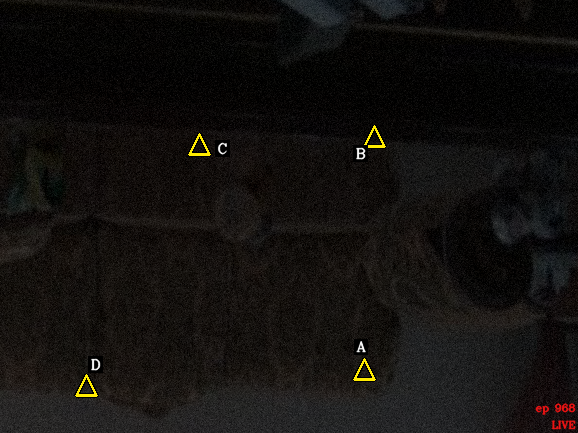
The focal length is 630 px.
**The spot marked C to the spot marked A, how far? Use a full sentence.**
The distance separating the spot marked C and the spot marked A is roughly 2.06 meters.

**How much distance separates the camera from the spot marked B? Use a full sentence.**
The distance between the lens and the spot marked B is 0.70 meters.

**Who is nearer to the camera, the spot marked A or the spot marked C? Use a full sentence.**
From the camera's viewpoint, the closer of the spot marked A and the spot marked C is the spot marked C.

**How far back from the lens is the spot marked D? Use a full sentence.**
In camera coordinates, the spot marked D has a depth of 2.32 meters.

